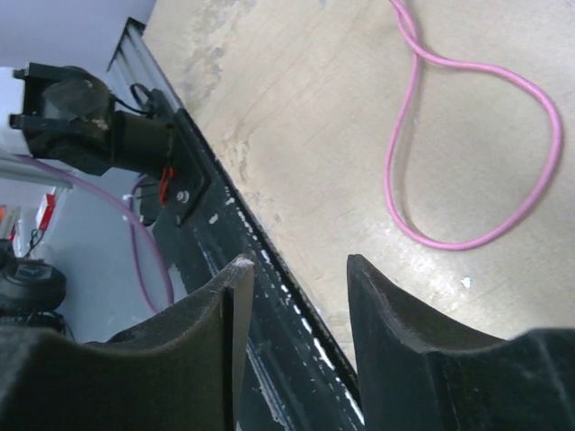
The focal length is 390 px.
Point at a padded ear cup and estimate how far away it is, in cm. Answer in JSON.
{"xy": [28, 289], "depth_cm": 60.8}
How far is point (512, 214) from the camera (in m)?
0.205
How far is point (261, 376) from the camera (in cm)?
31.2
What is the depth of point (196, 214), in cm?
41.0
